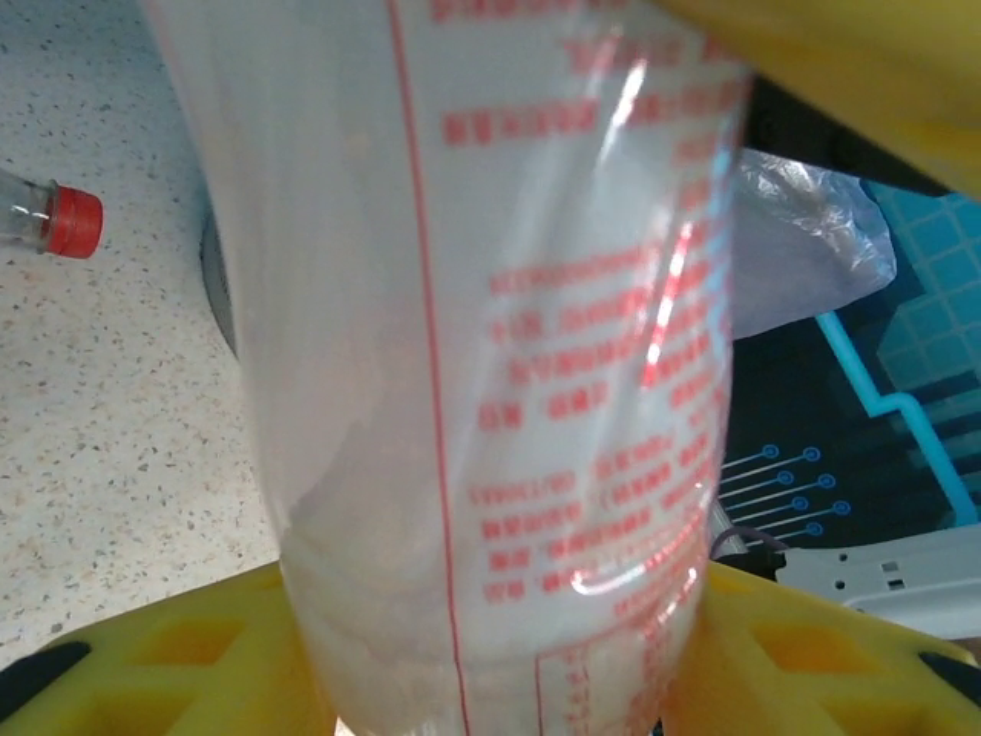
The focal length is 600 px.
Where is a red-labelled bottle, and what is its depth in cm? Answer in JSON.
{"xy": [49, 218], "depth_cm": 24.6}
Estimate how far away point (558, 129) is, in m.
0.04
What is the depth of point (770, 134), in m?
0.10
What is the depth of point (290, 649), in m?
0.07
